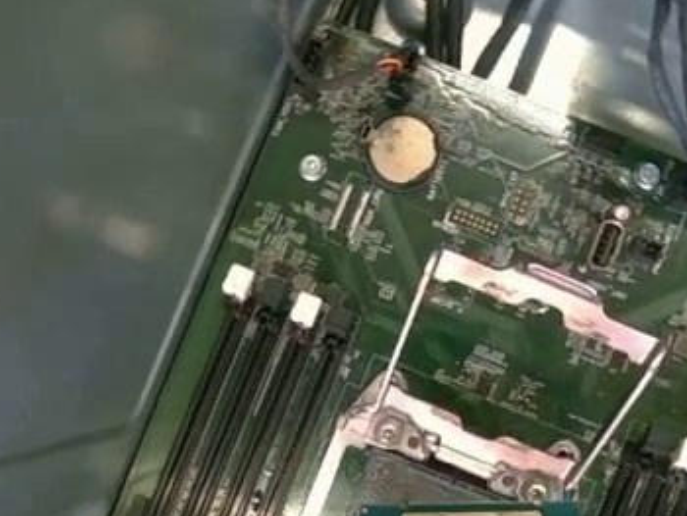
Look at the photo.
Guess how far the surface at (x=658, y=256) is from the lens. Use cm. 22.1
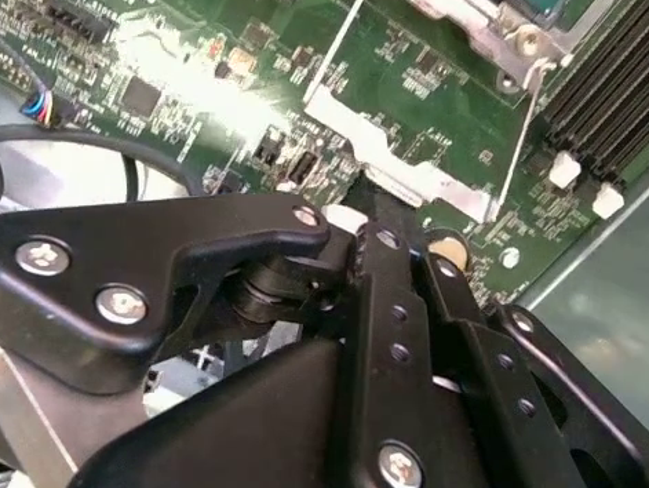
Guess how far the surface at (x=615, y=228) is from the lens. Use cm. 19.5
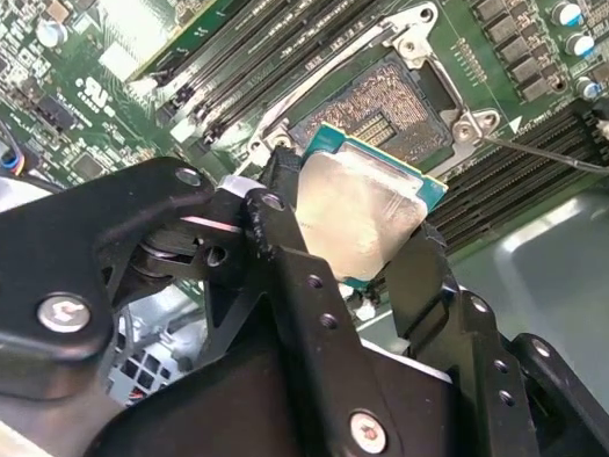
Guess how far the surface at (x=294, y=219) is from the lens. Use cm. 11.0
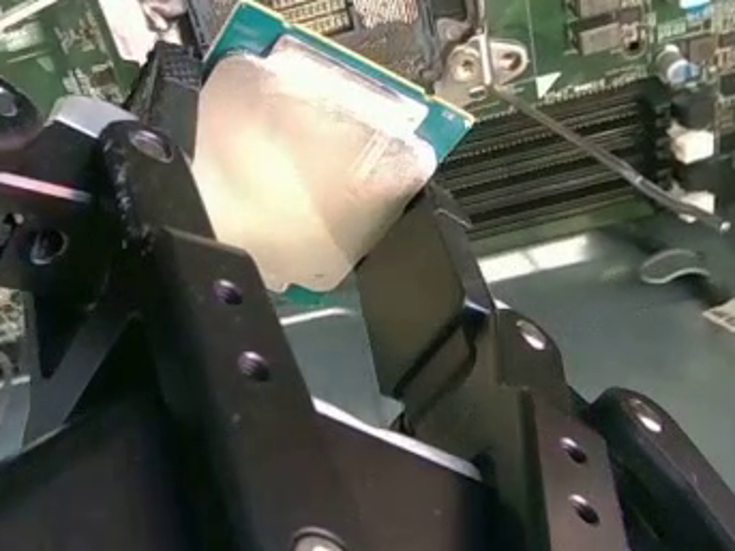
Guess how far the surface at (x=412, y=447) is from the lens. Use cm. 9.4
